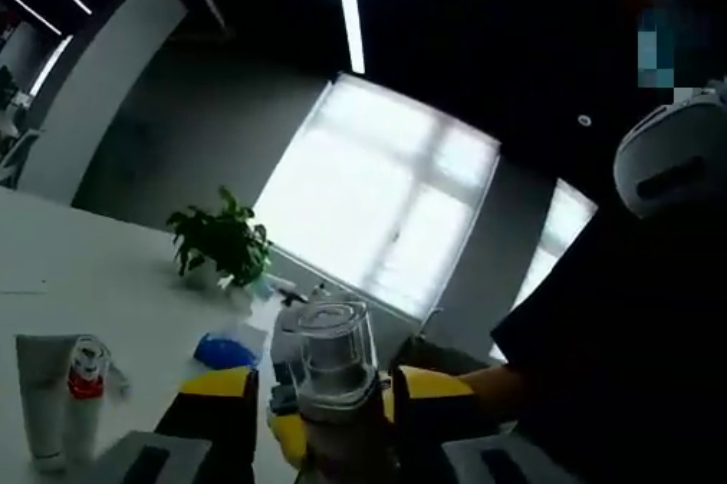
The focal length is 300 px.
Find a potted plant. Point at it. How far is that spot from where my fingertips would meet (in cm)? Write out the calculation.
Where the fingertips would meet: pixel (321, 349), depth ≈ 12.4 cm
Potted plant: pixel (221, 246), depth ≈ 101.0 cm
Ahead = object depth − fingertip depth = 101.0 − 12.4 = 88.6 cm
Right of the fingertips ≈ -36.4 cm
Down from the fingertips ≈ -0.2 cm
Total distance = √(ahead² + right² + down²) = √(88.6² + (-36.4)² + (-0.2)²) = 95.8 cm
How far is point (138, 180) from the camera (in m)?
2.83
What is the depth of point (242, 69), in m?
2.90
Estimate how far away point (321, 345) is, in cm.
9.9
